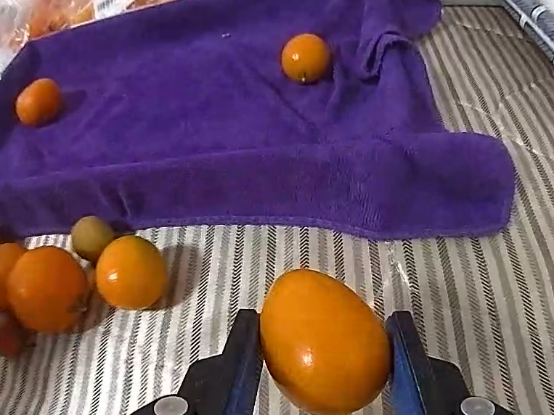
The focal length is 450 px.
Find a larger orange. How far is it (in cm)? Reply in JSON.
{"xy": [324, 345], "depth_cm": 9.7}
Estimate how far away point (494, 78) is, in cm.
27.7
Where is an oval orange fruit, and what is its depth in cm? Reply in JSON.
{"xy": [46, 280], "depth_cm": 17.2}
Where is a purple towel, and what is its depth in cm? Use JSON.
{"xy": [184, 120], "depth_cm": 27.6}
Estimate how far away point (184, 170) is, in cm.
20.2
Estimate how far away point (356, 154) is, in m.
0.190
